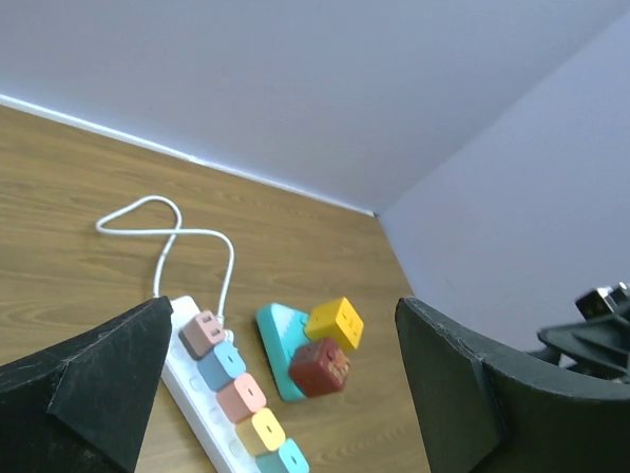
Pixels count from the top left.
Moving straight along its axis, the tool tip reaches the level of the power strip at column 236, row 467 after 23 mm.
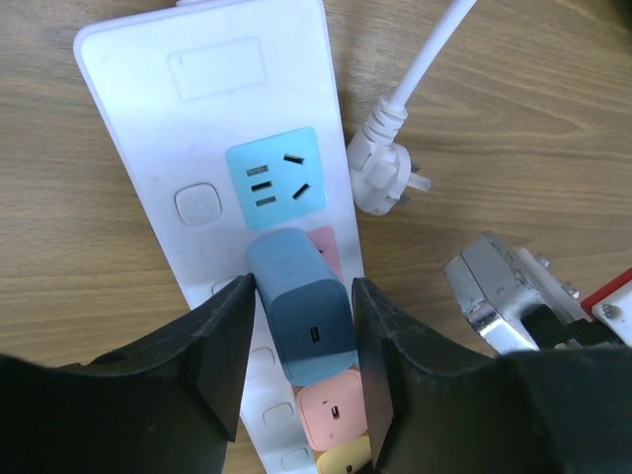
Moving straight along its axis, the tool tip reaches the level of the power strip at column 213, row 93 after 31 mm.
